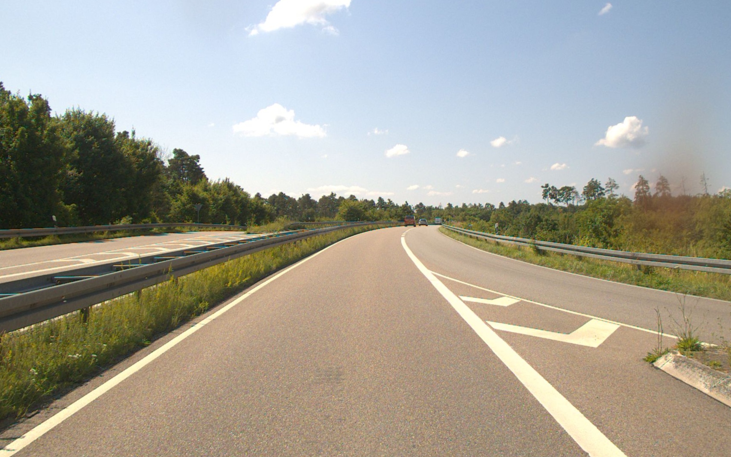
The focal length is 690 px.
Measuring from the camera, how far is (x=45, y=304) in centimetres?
669

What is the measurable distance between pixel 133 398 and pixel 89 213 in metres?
49.2

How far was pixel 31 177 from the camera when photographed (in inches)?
1488

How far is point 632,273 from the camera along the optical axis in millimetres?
18731

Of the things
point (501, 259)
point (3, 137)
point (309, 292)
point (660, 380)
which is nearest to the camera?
point (660, 380)

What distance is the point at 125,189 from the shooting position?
177 feet

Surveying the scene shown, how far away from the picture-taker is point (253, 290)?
46.0ft

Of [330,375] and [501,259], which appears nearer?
[330,375]

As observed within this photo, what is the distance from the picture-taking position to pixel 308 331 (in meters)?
9.07

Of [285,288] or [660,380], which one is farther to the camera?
[285,288]

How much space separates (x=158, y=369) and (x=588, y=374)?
419cm

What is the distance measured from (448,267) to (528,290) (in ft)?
21.4

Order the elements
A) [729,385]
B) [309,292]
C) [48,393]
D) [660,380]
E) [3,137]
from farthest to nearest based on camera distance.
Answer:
[3,137], [309,292], [660,380], [729,385], [48,393]

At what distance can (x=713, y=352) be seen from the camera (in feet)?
23.4

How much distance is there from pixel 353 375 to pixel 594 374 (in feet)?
7.65

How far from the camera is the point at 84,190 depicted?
47971 millimetres

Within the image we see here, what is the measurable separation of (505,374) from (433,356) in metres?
1.00

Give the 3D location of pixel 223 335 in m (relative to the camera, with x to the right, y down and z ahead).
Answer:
(-1.81, 1.30, 8.89)

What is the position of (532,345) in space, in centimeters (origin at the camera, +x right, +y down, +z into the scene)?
(198, 133, 822)

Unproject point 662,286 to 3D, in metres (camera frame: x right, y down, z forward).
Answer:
(7.39, 1.38, 17.10)

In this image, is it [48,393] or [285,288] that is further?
[285,288]

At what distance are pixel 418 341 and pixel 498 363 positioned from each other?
143cm

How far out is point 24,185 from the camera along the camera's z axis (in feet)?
127
